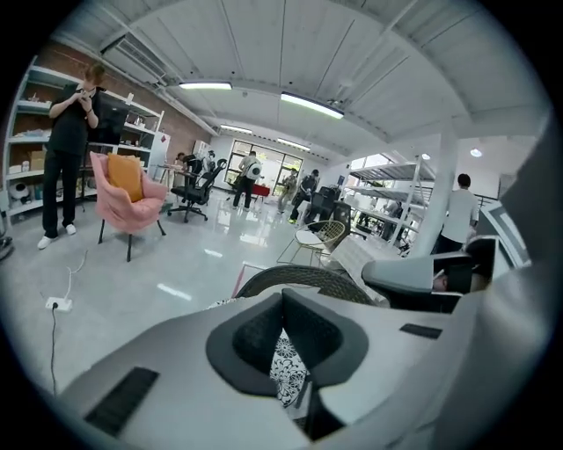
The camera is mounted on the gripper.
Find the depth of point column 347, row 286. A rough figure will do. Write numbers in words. Thirty-nine centimetres.
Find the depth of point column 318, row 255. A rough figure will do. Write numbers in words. Two hundred fifteen centimetres.
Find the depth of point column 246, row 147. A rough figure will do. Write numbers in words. Four hundred sixty centimetres.
